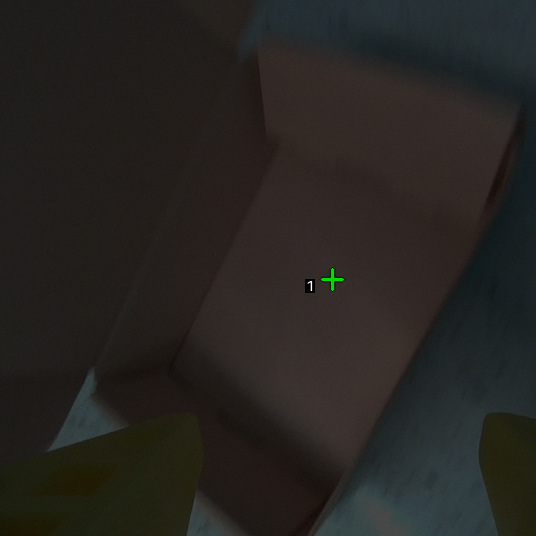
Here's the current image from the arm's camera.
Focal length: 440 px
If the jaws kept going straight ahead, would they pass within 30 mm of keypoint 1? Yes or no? Yes
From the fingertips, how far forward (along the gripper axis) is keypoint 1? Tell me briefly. Roughly 96 mm.
